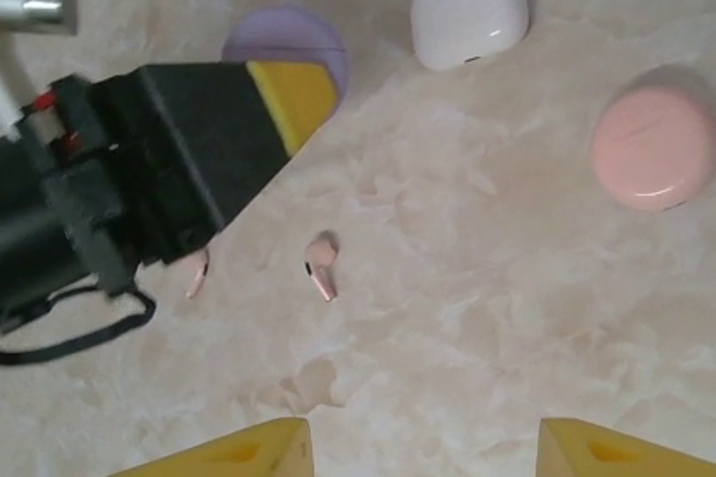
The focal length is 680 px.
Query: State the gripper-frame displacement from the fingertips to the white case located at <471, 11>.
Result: Right 24 millimetres, then up 13 millimetres, then forward 251 millimetres
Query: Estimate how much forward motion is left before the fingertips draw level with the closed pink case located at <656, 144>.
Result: 170 millimetres
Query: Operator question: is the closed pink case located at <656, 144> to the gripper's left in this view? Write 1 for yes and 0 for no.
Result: 0
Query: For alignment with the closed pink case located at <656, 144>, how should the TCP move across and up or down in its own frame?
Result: Right 90 millimetres, then down 22 millimetres
